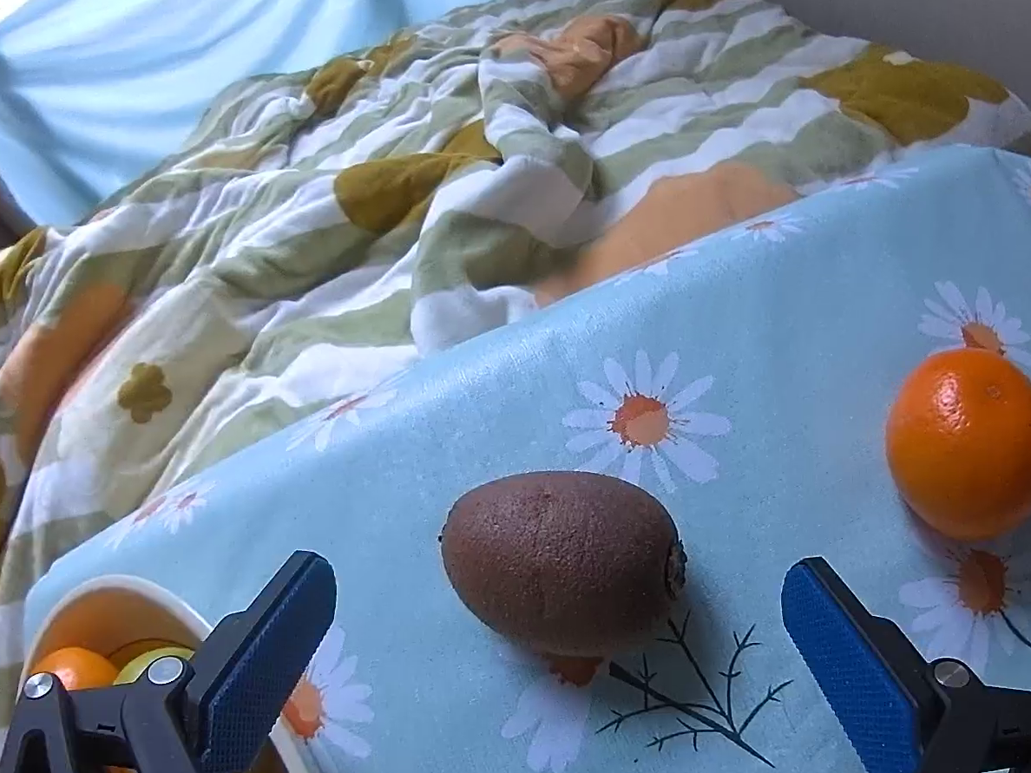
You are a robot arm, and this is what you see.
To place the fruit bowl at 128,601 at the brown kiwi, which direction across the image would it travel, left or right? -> Right
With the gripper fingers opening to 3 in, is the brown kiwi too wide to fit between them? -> No
